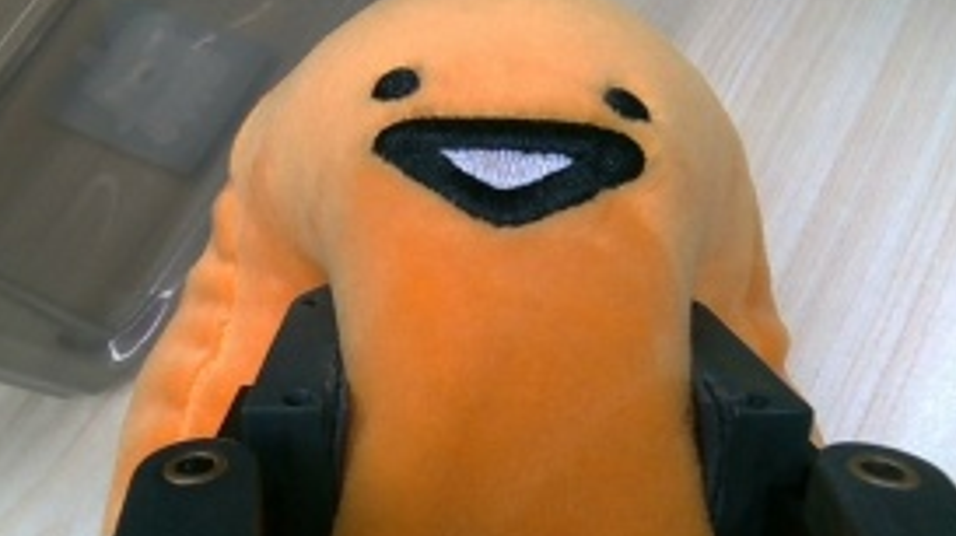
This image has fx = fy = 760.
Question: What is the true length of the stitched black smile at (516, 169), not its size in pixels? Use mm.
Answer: 28 mm

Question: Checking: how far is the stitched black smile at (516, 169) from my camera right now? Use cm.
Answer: 9.1 cm

